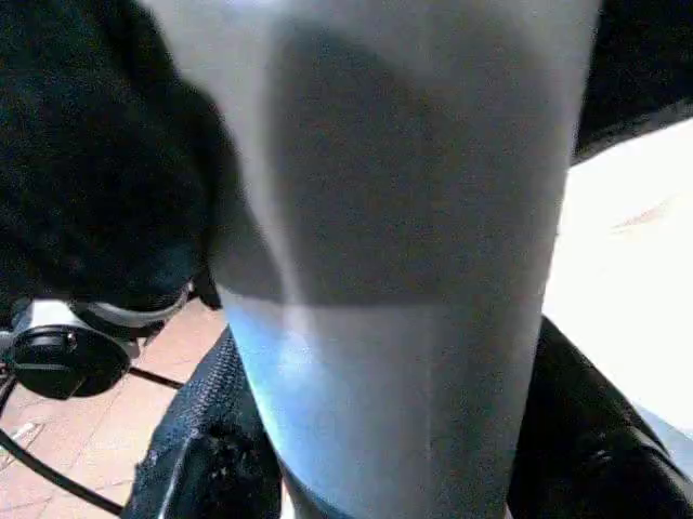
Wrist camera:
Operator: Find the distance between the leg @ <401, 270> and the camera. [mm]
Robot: 45 mm
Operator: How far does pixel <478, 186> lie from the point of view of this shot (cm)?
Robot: 4.1 cm
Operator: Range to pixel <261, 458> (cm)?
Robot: 6.8 cm
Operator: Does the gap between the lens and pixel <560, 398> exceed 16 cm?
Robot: No
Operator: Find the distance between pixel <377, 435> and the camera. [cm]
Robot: 5.7 cm
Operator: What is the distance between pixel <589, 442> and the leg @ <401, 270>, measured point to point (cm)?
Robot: 4.3 cm
